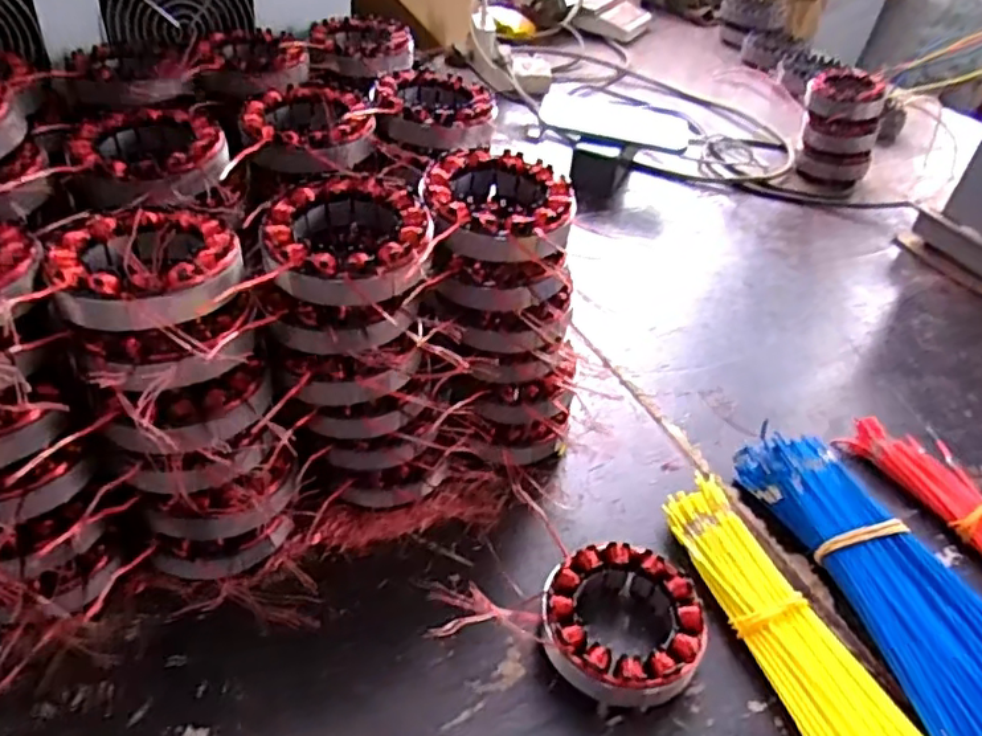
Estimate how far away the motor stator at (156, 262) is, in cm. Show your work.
Opposite edges: (44, 279), (241, 248)
Real size ≈ 9.8 cm
Apparent size = √((241 − 44)² + (279 − 248)²) = 199 px
Focal length ≈ 740 px
Distance from the camera = focal length × real size ÷ apparent size = 740 × 9.8 ÷ 199 = 36.4 cm
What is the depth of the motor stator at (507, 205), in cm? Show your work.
Opposite edges: (421, 197), (575, 197)
Real size ≈ 8.8 cm
Apparent size = 575 − 421 = 154 px
Distance from the camera = focal length × real size ÷ apparent size = 740 × 8.8 ÷ 154 = 42.3 cm
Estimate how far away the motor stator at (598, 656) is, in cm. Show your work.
Opposite edges: (624, 542), (624, 708)
Real size ≈ 9.2 cm
Apparent size = 708 − 542 = 166 px
Distance from the camera = focal length × real size ÷ apparent size = 740 × 9.2 ÷ 166 = 41.0 cm
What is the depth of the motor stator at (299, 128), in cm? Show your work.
Opposite edges: (240, 127), (376, 127)
Real size ≈ 9.0 cm
Apparent size = 376 − 240 = 136 px
Distance from the camera = focal length × real size ÷ apparent size = 740 × 9.0 ÷ 136 = 49.0 cm
